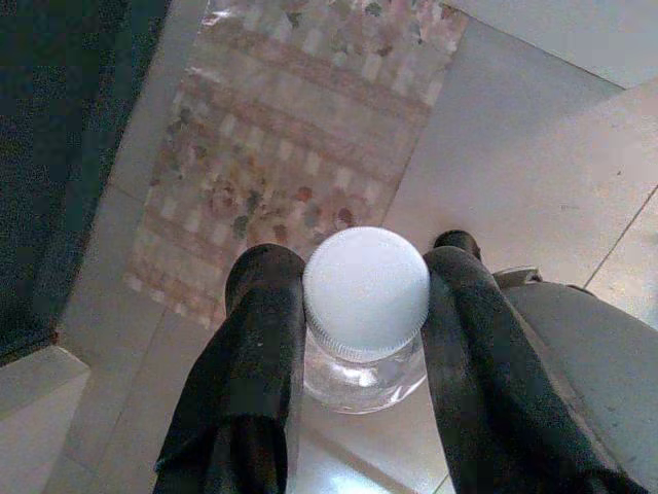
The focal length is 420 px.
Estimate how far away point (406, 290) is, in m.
0.089
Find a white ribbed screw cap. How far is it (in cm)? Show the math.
Pixel: (366, 293)
Endpoints: (366, 227), (366, 360)
Apparent size = 360 - 227 = 133 px
Actual size ≈ 2.9 cm
Depth = focal length · actual size / apparent size = 420 · 2.9 / 133 = 9.2 cm
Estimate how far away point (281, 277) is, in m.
0.085
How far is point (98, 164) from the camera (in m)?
0.713
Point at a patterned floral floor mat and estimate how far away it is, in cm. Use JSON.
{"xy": [297, 133], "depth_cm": 66.9}
